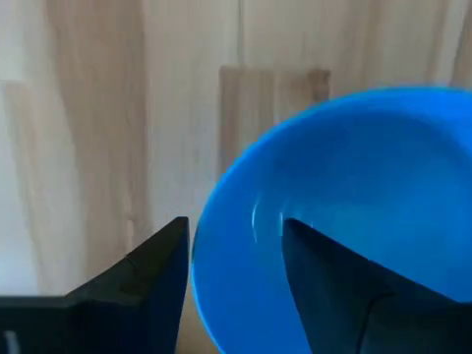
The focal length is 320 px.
**What left-right shift would put the TCP in line with the small blue plastic bowl at pixel [392, 166]?**
right 2.4 in

**Along the approach direction, how far must the gripper still advance to reach the small blue plastic bowl at pixel [392, 166]?**
approximately 0.9 in

**up or down in the picture so the gripper points at the small blue plastic bowl at pixel [392, 166]**
up

